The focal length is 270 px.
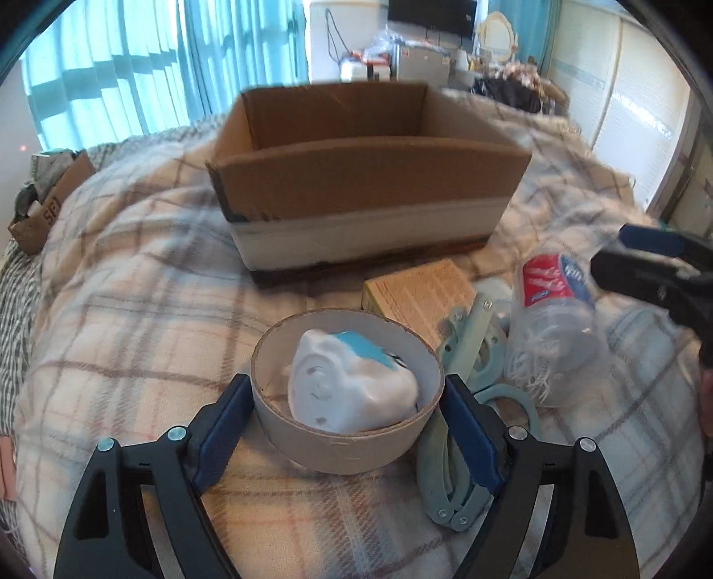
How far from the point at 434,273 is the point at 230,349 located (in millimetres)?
141

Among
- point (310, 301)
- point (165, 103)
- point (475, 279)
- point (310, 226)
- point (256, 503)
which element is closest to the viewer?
point (256, 503)

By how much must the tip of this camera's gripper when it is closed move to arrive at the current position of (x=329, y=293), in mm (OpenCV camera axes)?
(-12, -43, 69)

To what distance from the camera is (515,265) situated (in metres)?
0.21

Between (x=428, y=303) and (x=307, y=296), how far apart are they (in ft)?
0.28

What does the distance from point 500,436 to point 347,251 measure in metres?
0.15

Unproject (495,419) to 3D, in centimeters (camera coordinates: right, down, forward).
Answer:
(5.1, 3.9, 7.7)

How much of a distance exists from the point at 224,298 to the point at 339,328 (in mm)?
75

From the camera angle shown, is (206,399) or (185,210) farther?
(185,210)

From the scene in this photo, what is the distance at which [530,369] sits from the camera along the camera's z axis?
0.11 m

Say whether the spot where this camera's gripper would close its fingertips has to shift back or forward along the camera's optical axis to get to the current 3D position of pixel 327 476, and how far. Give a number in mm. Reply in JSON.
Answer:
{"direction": "back", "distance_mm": 30}

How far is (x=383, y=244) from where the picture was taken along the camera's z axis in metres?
0.19

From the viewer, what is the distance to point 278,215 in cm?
14.6

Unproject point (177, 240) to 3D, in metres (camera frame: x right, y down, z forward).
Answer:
(-0.127, -0.049, 0.174)

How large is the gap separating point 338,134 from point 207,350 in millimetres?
273

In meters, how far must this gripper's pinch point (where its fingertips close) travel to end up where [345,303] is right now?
0.08

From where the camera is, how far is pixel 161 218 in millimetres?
184

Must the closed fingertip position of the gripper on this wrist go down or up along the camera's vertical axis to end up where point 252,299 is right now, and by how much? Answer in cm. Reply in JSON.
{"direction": "up", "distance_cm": 3.8}

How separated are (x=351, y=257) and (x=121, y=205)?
0.24 meters

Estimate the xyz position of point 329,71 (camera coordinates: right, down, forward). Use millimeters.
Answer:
(-120, -1734, 1476)

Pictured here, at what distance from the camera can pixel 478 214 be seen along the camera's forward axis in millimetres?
188

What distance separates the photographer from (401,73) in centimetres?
127.4

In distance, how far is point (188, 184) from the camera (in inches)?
9.33

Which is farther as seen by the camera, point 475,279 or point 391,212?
point 475,279

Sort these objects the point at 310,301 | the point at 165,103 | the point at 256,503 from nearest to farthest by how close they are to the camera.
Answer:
the point at 256,503 → the point at 310,301 → the point at 165,103

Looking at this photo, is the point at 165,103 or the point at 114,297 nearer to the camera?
the point at 114,297

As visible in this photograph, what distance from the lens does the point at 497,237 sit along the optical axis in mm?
234
